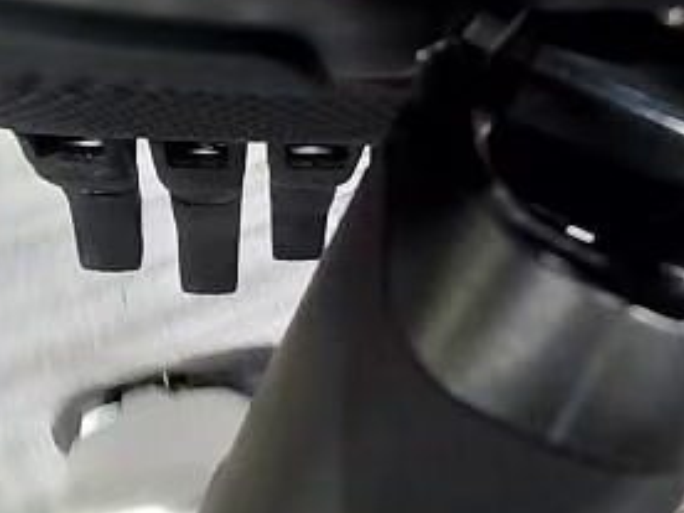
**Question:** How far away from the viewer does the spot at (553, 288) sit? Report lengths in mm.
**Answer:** 70 mm

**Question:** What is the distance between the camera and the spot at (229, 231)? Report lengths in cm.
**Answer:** 15.8 cm

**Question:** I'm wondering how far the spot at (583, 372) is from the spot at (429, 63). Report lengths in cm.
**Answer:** 3.3 cm

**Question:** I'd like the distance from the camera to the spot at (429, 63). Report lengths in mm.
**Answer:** 74 mm

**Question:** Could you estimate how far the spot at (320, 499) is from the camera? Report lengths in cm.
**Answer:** 8.7 cm

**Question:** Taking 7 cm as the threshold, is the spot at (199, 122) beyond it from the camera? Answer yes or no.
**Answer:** yes

